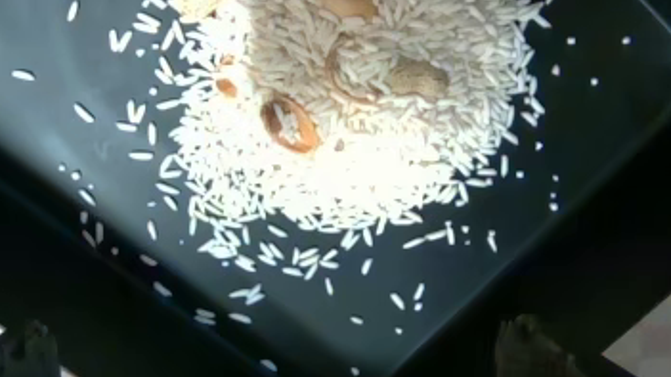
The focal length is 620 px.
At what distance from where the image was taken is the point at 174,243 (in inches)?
7.69

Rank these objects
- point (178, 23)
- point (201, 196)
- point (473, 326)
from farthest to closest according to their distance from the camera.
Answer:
1. point (473, 326)
2. point (201, 196)
3. point (178, 23)

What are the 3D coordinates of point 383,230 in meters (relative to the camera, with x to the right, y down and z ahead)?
(0.014, 0.013, 0.201)

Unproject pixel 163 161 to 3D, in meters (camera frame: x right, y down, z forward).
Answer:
(-0.052, -0.008, 0.184)

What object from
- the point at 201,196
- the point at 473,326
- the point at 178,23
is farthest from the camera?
the point at 473,326

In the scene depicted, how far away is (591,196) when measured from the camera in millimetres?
204

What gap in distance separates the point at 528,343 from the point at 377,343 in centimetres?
13.2

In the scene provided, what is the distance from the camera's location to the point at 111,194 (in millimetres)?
187

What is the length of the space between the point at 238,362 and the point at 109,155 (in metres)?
0.08

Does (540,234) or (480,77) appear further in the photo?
(540,234)

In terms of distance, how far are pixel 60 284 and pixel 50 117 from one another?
0.05 meters

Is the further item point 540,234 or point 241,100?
point 540,234

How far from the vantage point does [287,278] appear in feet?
0.67

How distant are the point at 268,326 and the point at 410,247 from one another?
0.176 feet

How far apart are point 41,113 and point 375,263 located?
114mm

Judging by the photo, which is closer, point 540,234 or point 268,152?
point 268,152

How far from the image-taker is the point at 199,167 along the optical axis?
18.6 cm

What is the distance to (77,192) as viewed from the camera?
0.18m

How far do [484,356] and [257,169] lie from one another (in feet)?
0.30

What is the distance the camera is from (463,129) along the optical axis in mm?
187

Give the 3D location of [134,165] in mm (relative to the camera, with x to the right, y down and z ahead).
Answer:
(-61, -7, 184)

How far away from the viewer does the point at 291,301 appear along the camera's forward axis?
0.21 m

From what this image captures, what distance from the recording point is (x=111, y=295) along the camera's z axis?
0.623 ft
